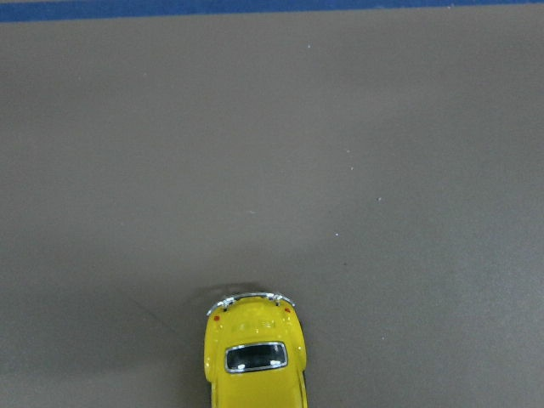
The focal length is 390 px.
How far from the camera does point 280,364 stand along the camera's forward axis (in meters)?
0.167

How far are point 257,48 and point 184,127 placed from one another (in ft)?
0.192

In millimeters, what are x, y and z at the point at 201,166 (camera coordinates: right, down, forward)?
(-37, -19, 205)

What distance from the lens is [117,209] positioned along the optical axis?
0.199 metres

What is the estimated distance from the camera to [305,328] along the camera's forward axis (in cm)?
20.3

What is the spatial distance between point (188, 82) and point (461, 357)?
0.677 feet

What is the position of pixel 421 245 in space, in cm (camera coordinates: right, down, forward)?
(8.0, 2.3, 21.2)

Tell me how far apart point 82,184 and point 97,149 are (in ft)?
0.064

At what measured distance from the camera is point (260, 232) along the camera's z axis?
20.5cm

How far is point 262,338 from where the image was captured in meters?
0.172

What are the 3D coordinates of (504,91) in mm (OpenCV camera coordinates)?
(133, -64, 223)

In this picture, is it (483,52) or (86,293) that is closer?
(86,293)

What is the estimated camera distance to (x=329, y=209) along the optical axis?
0.685 ft

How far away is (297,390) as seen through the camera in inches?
6.58

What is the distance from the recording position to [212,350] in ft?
0.581

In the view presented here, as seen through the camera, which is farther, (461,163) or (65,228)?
(461,163)

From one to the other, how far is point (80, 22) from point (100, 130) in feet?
0.193

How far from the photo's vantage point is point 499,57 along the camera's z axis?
22.5cm

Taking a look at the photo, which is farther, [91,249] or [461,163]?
[461,163]

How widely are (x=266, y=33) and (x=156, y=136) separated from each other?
8.2 cm

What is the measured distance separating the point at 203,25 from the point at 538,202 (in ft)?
0.689
